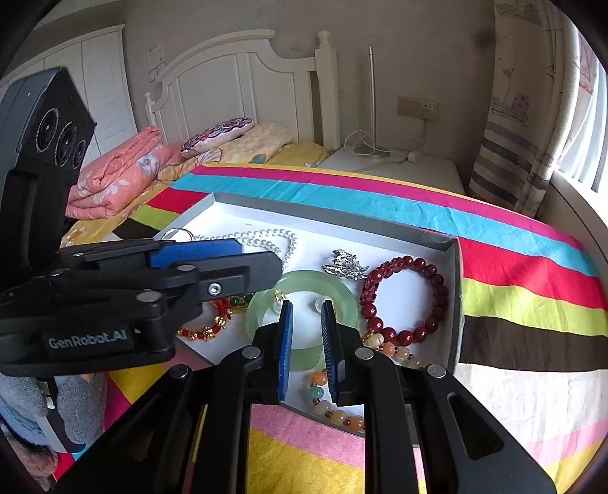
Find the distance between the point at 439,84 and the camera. 642 mm
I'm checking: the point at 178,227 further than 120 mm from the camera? Yes
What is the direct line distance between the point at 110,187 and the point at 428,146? 1411 mm
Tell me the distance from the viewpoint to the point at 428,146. 841 mm
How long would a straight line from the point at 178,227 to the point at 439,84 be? 1020 mm
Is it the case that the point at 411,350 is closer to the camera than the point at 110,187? Yes
